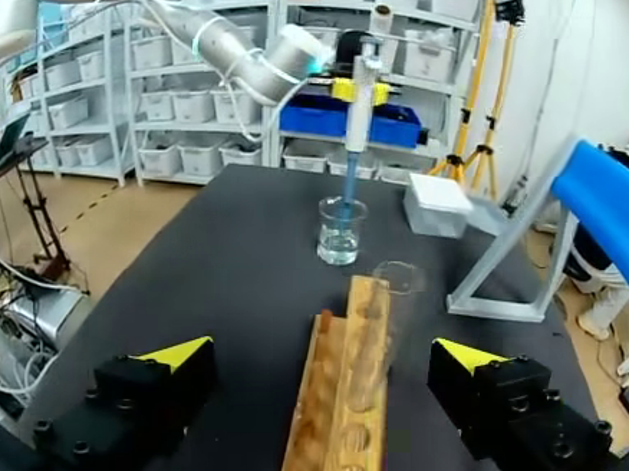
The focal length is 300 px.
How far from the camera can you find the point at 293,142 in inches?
82.80

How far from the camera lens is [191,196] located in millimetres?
2142

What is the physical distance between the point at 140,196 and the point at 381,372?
8.067 ft

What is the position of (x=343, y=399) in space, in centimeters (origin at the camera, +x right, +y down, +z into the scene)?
(2.0, 11.7, 19.2)

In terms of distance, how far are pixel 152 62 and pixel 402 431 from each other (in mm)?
2366

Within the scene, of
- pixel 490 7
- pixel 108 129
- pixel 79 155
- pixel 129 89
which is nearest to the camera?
pixel 490 7

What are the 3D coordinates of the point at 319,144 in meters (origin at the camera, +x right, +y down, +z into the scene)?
(0.033, -0.653, 2.105)

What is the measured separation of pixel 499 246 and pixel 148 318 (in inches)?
17.36

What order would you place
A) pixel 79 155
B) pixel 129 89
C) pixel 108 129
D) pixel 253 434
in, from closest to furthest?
pixel 253 434 < pixel 129 89 < pixel 108 129 < pixel 79 155

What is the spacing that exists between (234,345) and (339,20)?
83.79 inches

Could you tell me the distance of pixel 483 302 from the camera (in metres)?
0.372

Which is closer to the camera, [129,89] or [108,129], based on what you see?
[129,89]

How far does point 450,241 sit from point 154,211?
200.4 cm

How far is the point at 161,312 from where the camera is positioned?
13.59 inches

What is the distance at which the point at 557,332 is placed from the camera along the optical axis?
330mm

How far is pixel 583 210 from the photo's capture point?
0.191 metres

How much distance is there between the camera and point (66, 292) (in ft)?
2.735

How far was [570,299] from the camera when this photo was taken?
4.646ft

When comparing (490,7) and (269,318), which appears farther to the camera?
(490,7)

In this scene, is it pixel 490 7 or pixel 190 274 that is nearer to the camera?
pixel 190 274

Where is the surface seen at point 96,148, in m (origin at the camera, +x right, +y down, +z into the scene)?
(-2.070, -0.820, 2.246)

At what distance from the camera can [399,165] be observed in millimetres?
2165

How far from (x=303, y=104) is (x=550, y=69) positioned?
2003 millimetres
